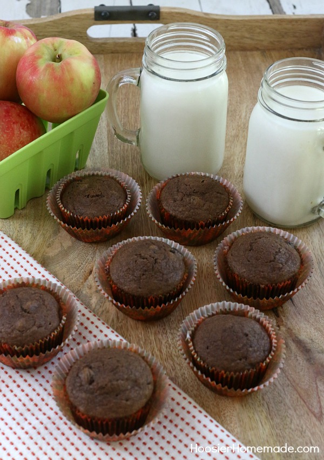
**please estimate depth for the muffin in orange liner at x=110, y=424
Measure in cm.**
~55.3 cm

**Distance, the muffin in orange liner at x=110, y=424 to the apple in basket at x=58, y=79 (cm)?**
~27.2 cm

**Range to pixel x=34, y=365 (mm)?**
~598 mm

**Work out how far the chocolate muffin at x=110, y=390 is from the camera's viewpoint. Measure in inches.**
~21.9 in

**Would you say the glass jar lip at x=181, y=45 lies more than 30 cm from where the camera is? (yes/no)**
Yes

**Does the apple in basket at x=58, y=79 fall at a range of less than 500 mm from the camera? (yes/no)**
No

